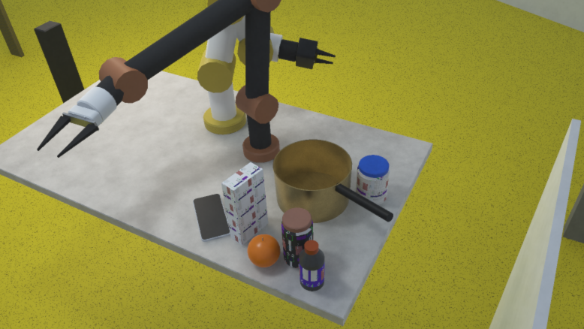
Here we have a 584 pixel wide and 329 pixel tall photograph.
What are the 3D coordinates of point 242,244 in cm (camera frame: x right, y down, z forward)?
(-12.1, 19.4, 120.5)

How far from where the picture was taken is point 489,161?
8.692ft

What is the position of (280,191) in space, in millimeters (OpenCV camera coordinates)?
(-29, 67, 1242)

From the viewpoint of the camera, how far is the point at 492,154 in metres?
2.69

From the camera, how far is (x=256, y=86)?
130.2 centimetres

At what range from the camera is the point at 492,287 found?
2.05 metres

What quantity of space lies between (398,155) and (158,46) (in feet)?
2.39

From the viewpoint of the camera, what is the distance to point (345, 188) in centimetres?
117.3

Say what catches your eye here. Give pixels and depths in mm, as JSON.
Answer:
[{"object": "phone", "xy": [211, 218], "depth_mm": 1271}, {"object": "bottle", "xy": [311, 267], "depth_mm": 1046}, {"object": "box", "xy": [245, 203], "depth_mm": 1144}, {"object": "jar", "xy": [296, 233], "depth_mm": 1071}]

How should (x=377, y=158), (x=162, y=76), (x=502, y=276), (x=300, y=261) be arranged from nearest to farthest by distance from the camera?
1. (x=300, y=261)
2. (x=377, y=158)
3. (x=162, y=76)
4. (x=502, y=276)

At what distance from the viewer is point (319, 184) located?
4.454 feet

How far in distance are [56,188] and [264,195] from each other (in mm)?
629

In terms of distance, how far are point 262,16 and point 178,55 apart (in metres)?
0.22

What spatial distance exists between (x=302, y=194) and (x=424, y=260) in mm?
1172

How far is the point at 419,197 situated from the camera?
2464 millimetres

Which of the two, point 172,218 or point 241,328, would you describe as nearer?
point 172,218

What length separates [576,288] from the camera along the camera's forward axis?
203.1cm

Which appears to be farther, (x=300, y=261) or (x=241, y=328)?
(x=241, y=328)
